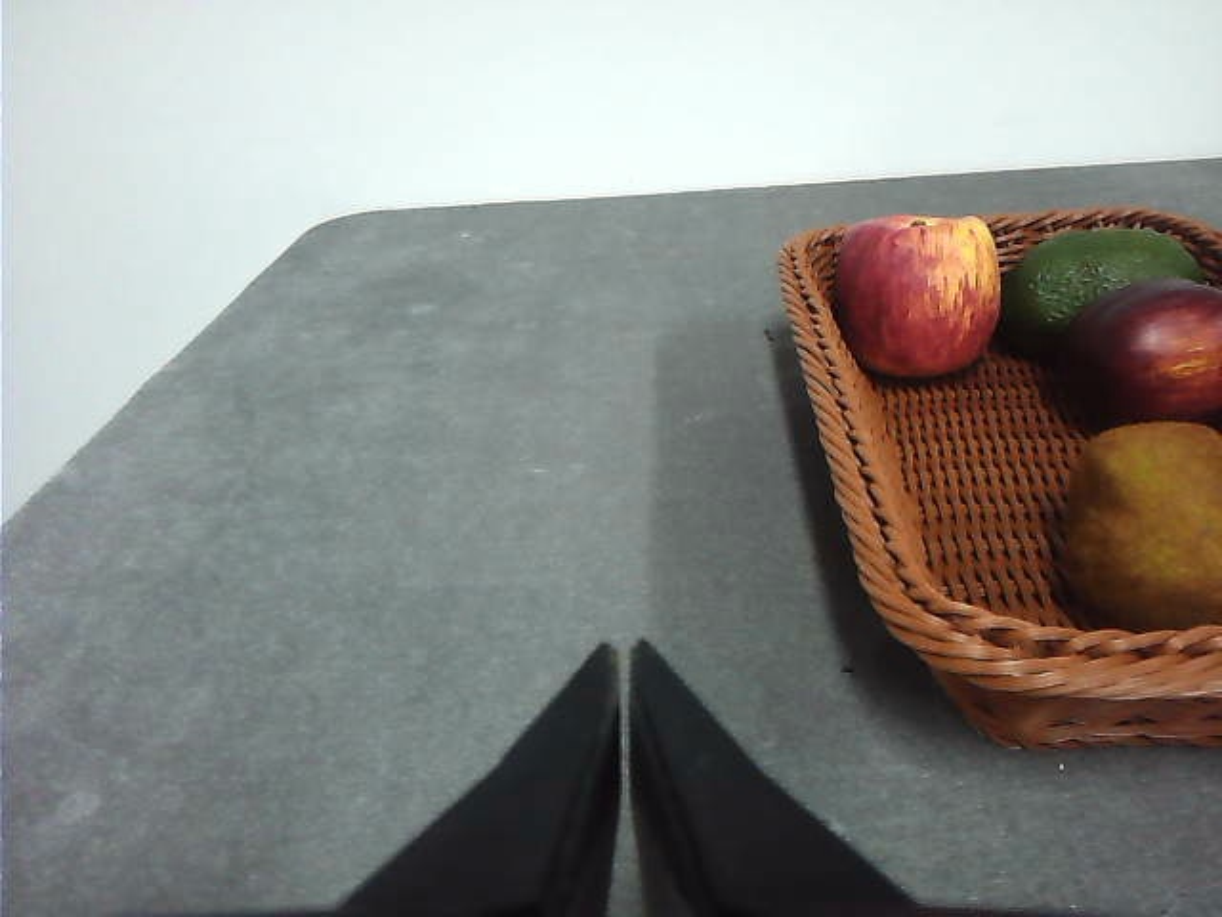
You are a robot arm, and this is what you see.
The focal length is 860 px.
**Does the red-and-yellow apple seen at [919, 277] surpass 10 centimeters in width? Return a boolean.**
False

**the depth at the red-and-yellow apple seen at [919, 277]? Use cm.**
36 centimeters

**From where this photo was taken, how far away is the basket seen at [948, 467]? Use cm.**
34 centimeters

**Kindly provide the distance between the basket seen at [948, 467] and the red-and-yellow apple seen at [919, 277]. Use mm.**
80 millimeters

